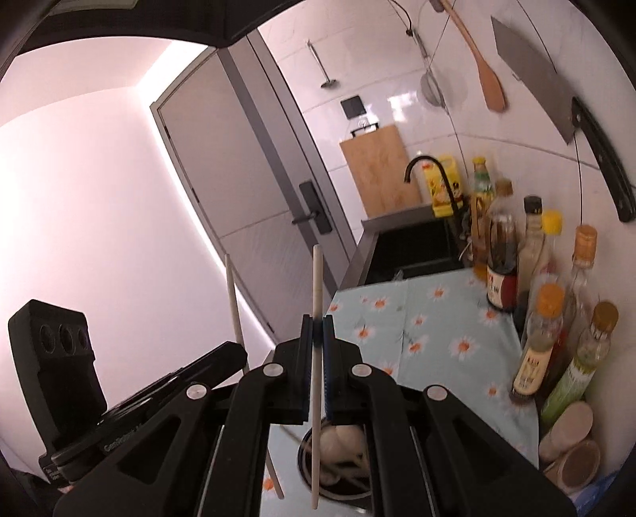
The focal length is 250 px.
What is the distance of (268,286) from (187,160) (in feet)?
3.246

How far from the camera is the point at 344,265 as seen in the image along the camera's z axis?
1.313 metres

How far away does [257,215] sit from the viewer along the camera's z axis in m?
1.340

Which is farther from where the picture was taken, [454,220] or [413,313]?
[454,220]

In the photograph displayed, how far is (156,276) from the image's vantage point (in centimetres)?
121.6

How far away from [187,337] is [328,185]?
121.8 cm

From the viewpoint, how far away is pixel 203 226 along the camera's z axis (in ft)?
4.948

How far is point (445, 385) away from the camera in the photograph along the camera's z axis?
0.333 metres

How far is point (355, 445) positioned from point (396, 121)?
104.0 cm

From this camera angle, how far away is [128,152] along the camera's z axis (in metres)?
1.066

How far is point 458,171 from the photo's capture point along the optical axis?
0.842 m

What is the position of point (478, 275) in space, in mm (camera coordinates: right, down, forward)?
(412, 30, 516)

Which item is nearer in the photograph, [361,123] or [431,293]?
[431,293]

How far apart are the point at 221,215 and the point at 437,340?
137.4 centimetres

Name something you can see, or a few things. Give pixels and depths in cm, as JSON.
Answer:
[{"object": "white spoon", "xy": [342, 442], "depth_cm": 19.4}]

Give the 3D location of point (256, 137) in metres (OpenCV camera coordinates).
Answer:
(-0.301, -0.638, 1.095)

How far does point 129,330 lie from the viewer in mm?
1012

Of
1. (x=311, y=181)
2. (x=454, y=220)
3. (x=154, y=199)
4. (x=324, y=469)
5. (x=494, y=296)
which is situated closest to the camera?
(x=324, y=469)
